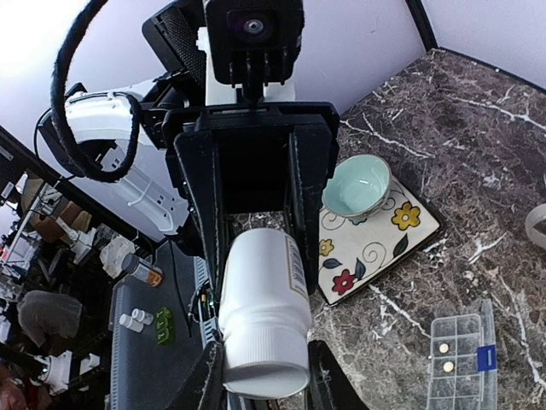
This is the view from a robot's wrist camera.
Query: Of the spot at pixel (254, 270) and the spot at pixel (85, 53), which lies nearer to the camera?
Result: The spot at pixel (254, 270), by the look of it.
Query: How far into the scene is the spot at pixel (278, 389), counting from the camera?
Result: The camera is 8.1 cm from the spot at pixel (278, 389).
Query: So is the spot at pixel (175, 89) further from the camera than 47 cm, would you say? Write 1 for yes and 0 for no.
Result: 0
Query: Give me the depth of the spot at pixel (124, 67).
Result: It's about 55.2 cm away.
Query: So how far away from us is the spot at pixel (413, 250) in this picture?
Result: Maybe 37.4 cm.
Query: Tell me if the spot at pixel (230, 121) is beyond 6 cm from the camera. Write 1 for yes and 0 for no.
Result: 1
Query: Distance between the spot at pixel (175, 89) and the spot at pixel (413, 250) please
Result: Best guess: 35.9 cm.
